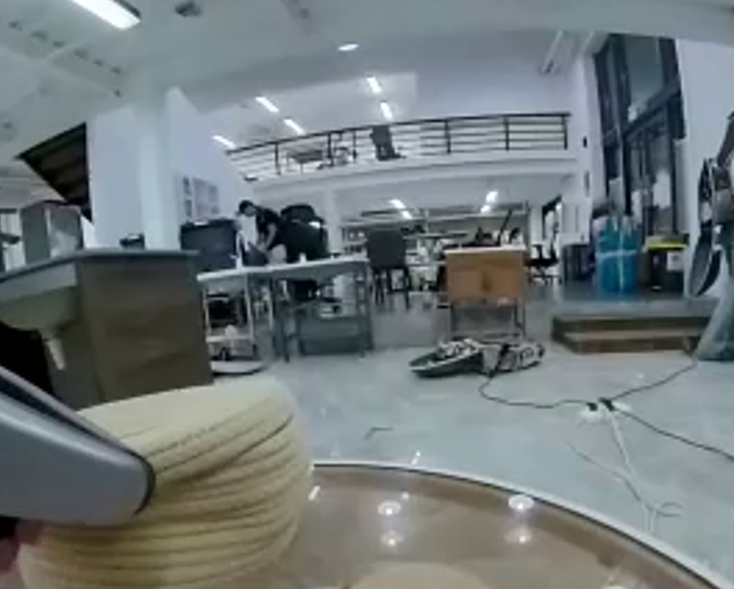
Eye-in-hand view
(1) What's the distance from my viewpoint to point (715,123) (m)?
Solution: 3.59
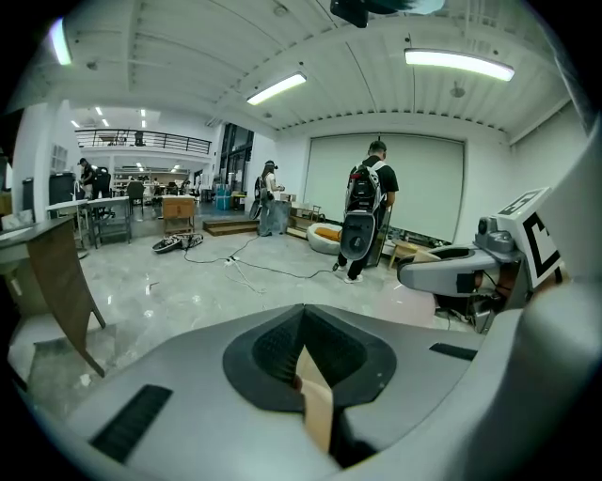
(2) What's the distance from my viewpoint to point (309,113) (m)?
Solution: 2.74
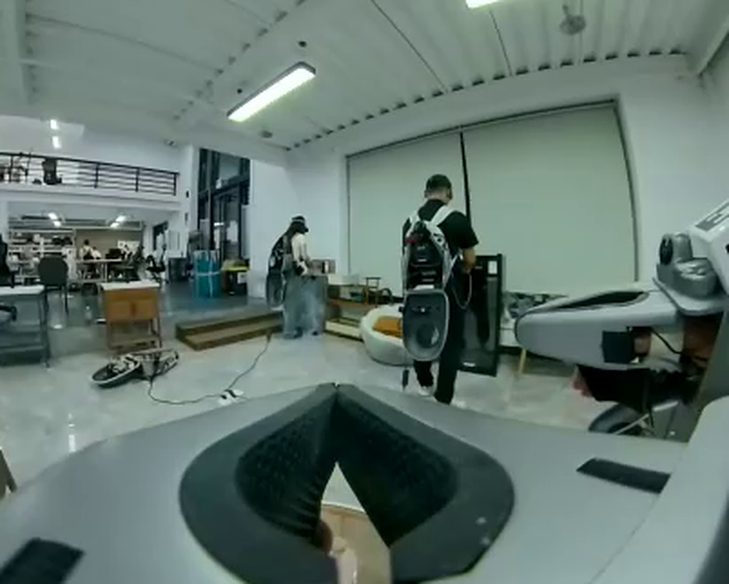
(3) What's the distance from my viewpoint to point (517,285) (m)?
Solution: 2.94
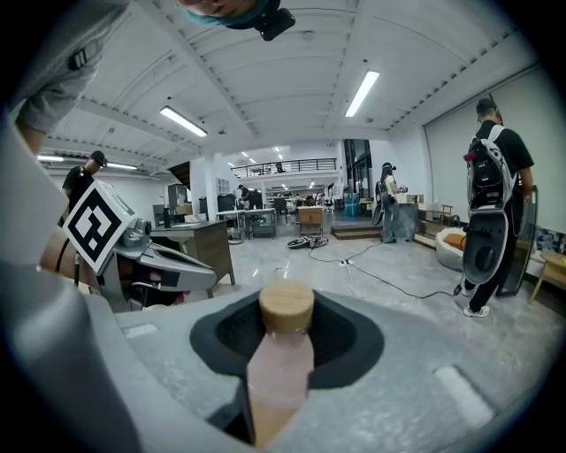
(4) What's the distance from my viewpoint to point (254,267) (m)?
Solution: 1.91
